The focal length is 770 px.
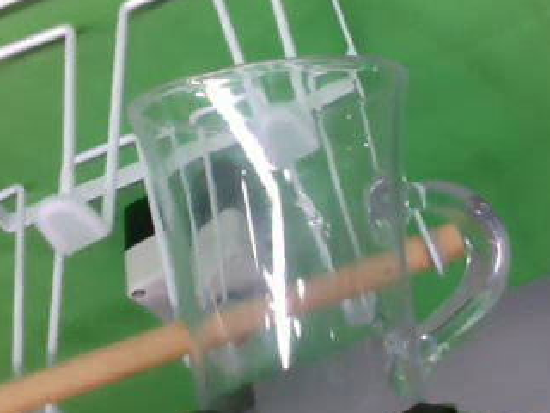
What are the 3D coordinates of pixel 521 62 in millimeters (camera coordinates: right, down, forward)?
(148, -86, 458)

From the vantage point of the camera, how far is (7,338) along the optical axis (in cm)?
55.5

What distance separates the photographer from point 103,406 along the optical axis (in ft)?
2.109

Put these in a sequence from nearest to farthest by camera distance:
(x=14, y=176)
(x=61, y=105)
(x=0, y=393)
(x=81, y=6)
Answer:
(x=0, y=393), (x=81, y=6), (x=61, y=105), (x=14, y=176)

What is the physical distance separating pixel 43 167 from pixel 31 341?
0.163 metres

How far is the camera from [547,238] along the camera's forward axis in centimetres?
58.3

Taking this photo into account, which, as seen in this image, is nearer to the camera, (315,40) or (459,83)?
(315,40)

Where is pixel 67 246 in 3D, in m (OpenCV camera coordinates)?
(-0.070, 0.014, 0.269)

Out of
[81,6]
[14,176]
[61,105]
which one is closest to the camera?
[81,6]

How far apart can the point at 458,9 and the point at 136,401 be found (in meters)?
0.409

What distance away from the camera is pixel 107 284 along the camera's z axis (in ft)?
1.764

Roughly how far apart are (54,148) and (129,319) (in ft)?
0.550

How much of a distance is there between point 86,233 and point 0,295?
11.18 inches

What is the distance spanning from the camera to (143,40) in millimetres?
404

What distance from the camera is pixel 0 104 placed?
417mm

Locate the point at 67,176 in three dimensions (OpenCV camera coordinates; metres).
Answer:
(-0.079, -0.012, 0.305)

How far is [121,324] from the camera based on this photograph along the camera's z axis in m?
0.567

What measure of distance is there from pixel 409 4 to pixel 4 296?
1.047 feet

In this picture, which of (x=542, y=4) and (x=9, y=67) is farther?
(x=542, y=4)

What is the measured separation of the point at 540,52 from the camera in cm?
45.4

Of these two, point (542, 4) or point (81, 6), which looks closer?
point (81, 6)

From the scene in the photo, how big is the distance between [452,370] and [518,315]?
0.085 metres

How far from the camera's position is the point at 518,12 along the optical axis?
432 mm
